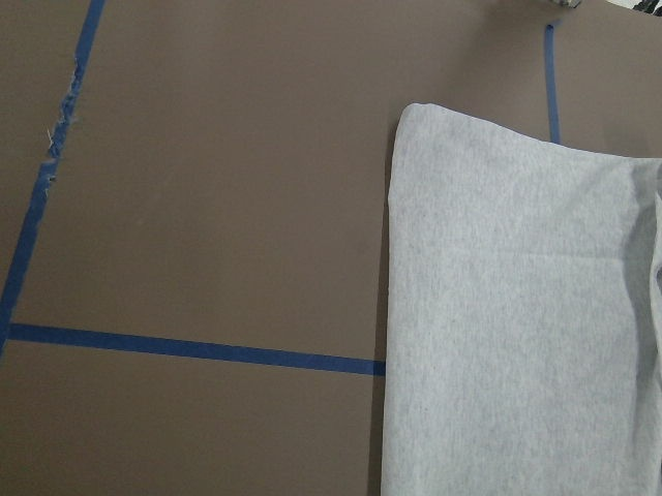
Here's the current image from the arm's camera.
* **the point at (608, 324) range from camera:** 15.2 in
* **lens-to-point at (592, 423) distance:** 14.1 in
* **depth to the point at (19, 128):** 12.9 in
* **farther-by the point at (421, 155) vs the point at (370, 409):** 2.8 in
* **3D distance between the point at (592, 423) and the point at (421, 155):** 9.5 in
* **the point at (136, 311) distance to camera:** 12.2 in
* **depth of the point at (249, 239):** 13.4 in
